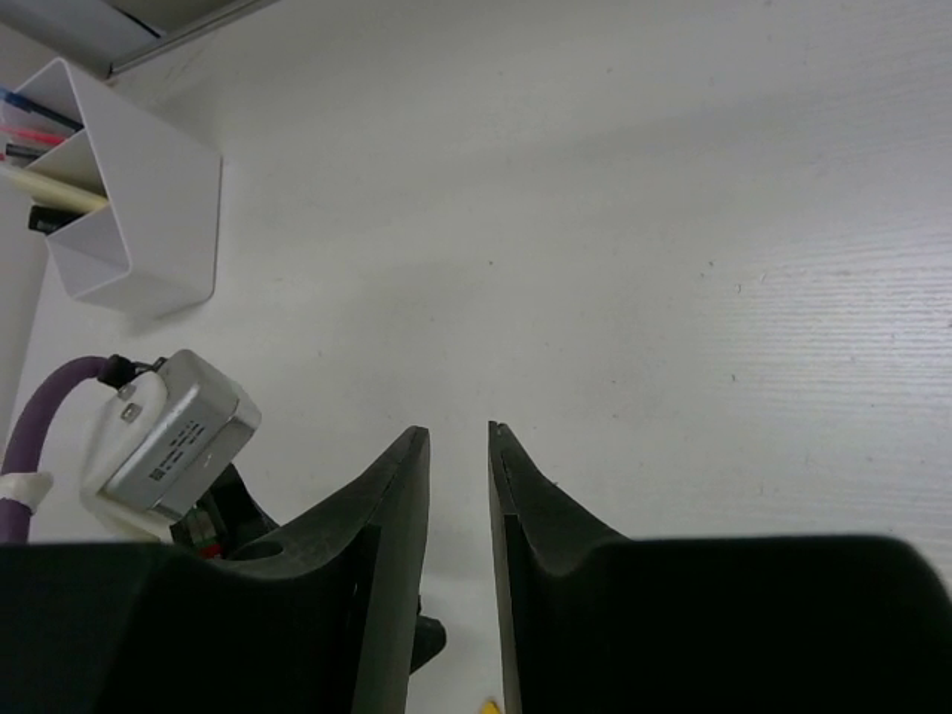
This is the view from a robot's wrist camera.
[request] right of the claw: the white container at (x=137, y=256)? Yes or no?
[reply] No
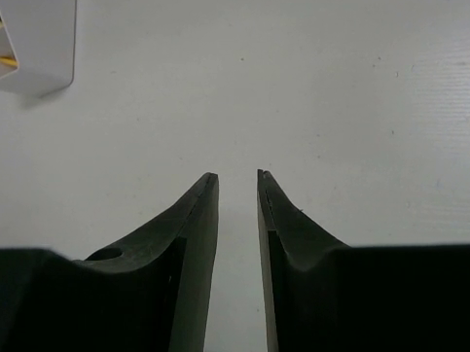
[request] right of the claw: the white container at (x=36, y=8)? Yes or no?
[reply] No
